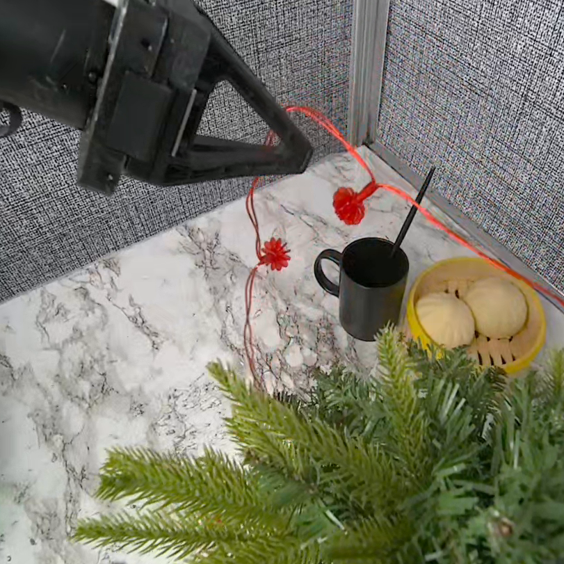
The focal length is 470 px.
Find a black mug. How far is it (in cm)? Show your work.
Position in the image: (371, 267)
Opposite edges: (349, 244), (391, 323)
Size in the image = sqrt((391 - 349)^2 + (323 - 244)^2) = 89 px
Actual size ≈ 10.6 cm
Depth = focal length * actual size / size in the image = 470 * 10.6 / 89 = 56.0 cm
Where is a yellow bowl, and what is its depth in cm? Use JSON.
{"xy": [450, 276], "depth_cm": 61.9}
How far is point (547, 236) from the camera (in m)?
0.656
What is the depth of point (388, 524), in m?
0.175
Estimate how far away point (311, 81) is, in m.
0.782
